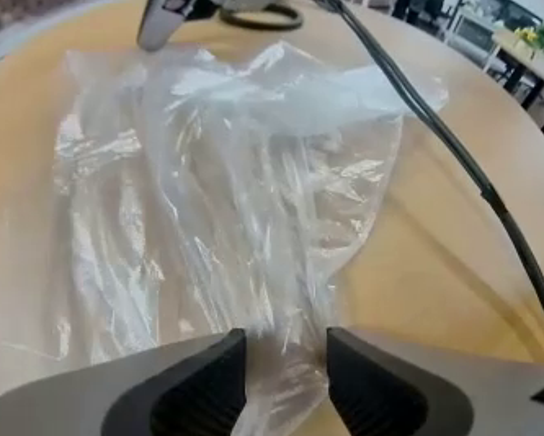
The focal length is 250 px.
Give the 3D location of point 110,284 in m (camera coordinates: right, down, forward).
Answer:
(-0.091, 0.038, 0.124)

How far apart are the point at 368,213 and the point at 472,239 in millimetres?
94

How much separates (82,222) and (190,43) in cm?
27.4

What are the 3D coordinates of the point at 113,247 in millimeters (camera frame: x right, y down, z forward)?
(-93, 18, 132)

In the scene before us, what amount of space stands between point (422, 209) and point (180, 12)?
289 mm

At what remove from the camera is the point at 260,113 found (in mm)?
170

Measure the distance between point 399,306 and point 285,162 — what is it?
0.118 meters

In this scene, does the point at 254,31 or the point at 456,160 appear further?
the point at 254,31

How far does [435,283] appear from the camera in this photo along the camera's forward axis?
13.9 cm

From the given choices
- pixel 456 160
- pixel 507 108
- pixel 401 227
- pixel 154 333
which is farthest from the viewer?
pixel 507 108

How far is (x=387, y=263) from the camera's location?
14.5 centimetres

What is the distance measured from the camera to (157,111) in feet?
0.500

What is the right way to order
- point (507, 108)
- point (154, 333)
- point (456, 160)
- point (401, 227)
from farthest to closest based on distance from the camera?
point (507, 108)
point (456, 160)
point (401, 227)
point (154, 333)

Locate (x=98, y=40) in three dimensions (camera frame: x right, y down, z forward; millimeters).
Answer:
(-272, -271, 286)

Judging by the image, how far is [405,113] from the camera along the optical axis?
22.3cm

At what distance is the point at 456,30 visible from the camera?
3.154 metres

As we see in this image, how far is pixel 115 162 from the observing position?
0.472 ft

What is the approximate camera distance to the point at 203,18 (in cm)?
24.3

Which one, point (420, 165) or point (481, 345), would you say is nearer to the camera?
point (481, 345)

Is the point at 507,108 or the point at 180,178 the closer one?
the point at 180,178

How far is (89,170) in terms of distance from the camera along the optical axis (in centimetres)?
15.8

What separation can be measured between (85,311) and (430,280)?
0.679 feet

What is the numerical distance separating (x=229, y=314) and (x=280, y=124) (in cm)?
13.6
